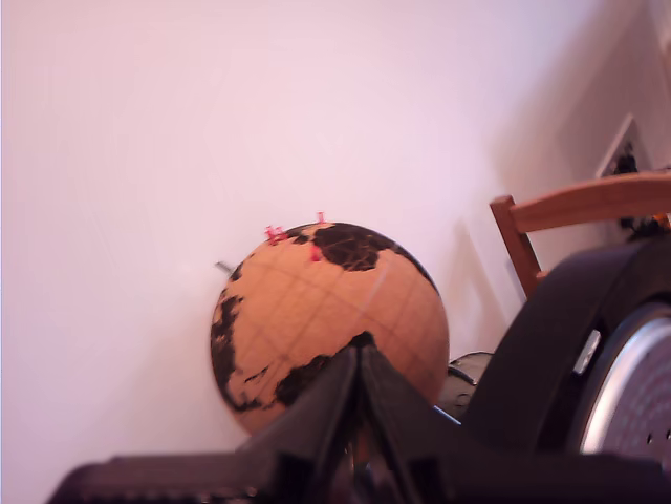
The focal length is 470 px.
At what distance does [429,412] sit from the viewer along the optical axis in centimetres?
9.2

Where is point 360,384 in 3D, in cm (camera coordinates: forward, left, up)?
(11.6, -0.5, -3.3)

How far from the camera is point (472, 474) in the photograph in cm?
5.4

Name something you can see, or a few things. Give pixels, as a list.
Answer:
- cork-coloured globe [328,320]
- wooden chair [571,210]

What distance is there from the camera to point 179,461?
0.058 metres

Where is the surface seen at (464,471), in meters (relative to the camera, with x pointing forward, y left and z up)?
(0.054, -0.014, -0.025)

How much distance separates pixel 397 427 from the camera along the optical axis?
0.285 feet

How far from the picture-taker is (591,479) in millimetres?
53

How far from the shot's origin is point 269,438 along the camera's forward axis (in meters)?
0.084

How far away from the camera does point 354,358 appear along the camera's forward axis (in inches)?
4.79

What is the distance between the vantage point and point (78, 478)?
5.6cm
